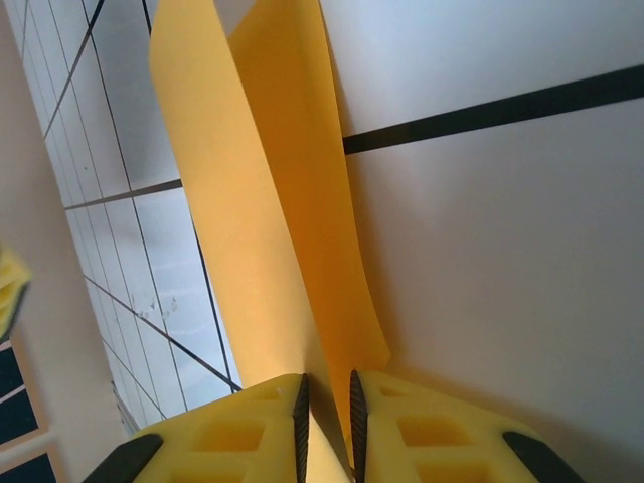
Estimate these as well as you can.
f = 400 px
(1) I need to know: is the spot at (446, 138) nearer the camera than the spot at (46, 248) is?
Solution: Yes.
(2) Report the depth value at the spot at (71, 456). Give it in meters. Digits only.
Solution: 0.638
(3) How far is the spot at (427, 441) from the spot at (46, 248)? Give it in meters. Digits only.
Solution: 0.672
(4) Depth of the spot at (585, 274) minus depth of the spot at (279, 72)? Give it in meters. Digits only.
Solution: -0.030
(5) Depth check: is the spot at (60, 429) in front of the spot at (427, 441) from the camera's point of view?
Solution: No.
